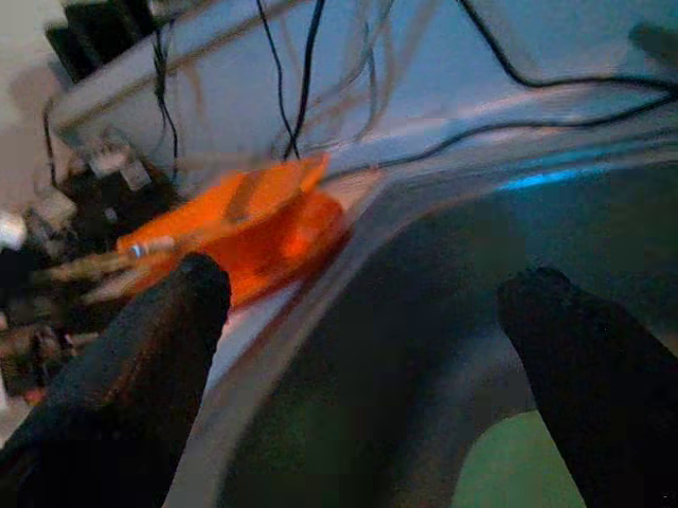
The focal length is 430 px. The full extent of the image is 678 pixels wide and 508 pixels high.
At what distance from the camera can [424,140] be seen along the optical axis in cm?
44.4

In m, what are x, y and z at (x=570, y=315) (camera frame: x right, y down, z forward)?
(0.042, 0.013, 0.076)

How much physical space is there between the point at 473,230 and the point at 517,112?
129 mm

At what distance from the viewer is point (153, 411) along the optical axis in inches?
2.50

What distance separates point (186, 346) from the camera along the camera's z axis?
0.247 feet

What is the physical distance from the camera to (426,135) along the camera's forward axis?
0.443 m

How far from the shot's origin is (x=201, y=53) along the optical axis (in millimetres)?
511

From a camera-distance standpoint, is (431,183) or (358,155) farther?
(358,155)

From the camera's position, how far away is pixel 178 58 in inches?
20.84

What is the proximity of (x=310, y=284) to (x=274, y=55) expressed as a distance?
11.21 inches

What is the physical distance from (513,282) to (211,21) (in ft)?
1.628

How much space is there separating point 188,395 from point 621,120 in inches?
15.34

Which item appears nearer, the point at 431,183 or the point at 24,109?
the point at 431,183

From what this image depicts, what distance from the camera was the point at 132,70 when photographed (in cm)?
57.8

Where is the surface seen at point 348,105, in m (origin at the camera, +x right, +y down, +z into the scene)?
(0.009, -0.158, 0.467)

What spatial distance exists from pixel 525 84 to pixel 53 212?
0.650 m

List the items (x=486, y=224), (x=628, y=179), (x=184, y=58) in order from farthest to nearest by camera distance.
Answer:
1. (x=184, y=58)
2. (x=486, y=224)
3. (x=628, y=179)

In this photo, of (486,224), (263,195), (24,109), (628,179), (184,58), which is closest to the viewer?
(628,179)

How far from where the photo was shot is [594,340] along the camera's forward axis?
70 millimetres

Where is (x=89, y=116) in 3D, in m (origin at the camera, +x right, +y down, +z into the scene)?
(-0.427, -0.222, 0.710)

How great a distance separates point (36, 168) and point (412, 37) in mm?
687

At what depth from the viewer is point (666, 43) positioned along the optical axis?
0.263 m

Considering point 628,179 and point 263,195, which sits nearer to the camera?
point 628,179
